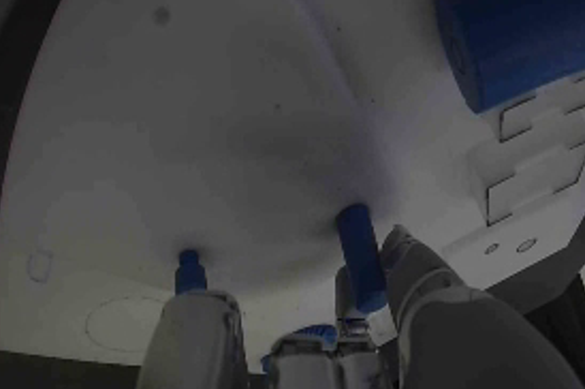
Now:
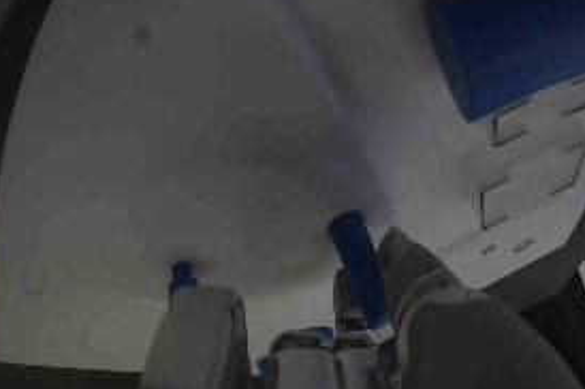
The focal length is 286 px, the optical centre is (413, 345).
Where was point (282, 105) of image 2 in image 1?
[295, 92]
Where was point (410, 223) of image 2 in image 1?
[415, 219]
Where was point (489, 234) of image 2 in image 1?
[493, 231]
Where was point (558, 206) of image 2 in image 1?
[561, 204]
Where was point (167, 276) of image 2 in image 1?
[174, 264]
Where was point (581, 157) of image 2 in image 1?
[584, 154]
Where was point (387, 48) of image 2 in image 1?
[397, 41]
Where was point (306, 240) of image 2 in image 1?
[313, 231]
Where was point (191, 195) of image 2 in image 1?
[201, 180]
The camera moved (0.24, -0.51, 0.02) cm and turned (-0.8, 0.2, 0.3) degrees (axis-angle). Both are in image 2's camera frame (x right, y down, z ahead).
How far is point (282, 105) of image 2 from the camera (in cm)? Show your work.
Match in image 1: (295, 92)
Lens distortion: too large to triangulate
Estimated depth: about 6.8 cm
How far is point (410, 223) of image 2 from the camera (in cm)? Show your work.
Match in image 1: (415, 219)
Lens distortion: too large to triangulate
Estimated depth: about 18.0 cm
